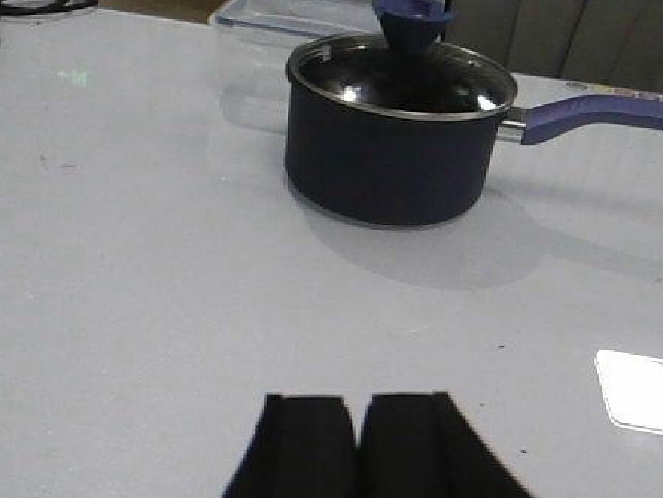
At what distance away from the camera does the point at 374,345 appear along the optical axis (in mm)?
421

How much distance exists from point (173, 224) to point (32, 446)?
0.204 meters

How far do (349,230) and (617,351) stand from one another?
0.645 feet

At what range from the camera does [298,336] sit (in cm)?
41.9

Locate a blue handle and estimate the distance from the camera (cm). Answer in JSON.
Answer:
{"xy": [645, 118], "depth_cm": 51.9}

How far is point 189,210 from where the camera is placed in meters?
0.524

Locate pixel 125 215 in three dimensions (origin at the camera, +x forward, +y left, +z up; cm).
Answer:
(50.8, 14.1, 2.3)

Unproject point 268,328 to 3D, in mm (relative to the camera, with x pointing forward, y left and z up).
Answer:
(423, 36, -46)

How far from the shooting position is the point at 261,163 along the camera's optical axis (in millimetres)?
602

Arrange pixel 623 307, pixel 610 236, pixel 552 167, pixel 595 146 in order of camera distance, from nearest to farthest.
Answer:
pixel 623 307 < pixel 610 236 < pixel 552 167 < pixel 595 146

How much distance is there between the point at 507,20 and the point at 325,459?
62.04 inches

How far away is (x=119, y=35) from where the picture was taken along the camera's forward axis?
2.709 feet

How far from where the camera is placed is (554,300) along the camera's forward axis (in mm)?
485

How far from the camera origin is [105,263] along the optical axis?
45.8 cm

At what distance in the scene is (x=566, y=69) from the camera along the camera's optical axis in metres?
1.564

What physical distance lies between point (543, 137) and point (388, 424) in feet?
1.583

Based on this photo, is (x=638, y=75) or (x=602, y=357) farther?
(x=638, y=75)

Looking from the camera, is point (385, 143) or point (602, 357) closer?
point (602, 357)
